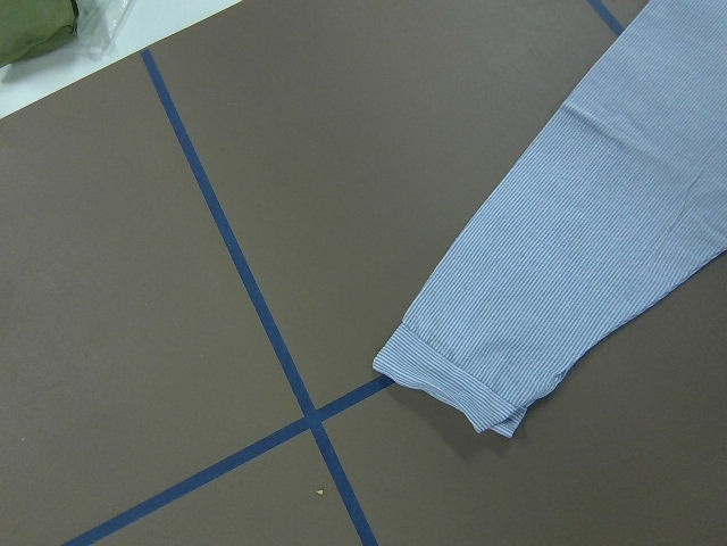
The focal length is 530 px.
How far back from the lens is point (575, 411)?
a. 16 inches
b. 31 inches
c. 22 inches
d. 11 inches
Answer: a
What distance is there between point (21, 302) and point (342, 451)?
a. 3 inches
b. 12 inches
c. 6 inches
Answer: b
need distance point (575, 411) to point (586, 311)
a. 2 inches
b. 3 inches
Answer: b
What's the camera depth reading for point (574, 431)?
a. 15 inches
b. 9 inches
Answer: a
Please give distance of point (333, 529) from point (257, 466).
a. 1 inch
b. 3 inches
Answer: b
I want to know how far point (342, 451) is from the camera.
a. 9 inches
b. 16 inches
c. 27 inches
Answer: b
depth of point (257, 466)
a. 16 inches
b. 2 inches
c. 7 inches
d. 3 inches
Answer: a
